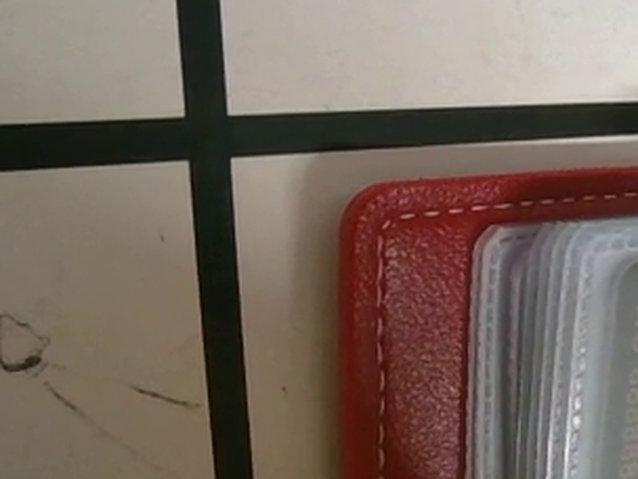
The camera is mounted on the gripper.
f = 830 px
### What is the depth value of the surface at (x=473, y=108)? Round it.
0.09 metres

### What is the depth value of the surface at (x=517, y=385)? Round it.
0.09 metres

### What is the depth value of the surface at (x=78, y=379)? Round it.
0.08 metres

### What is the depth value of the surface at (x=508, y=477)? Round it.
0.09 metres

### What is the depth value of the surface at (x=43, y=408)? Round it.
0.08 metres

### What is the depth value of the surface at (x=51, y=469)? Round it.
0.08 metres

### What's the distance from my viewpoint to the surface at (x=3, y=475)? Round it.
0.08 metres

